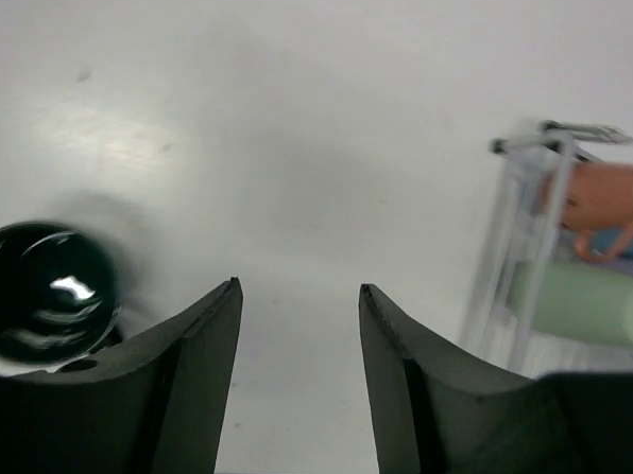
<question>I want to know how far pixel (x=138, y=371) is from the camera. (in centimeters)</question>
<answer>7.0</answer>
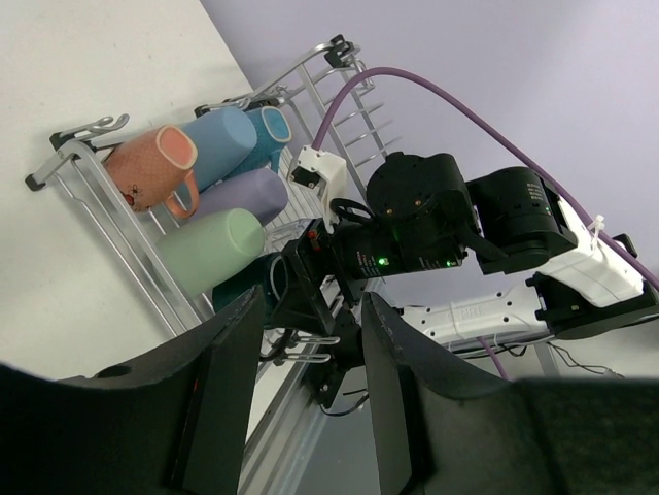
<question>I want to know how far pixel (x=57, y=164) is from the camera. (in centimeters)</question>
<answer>37.2</answer>
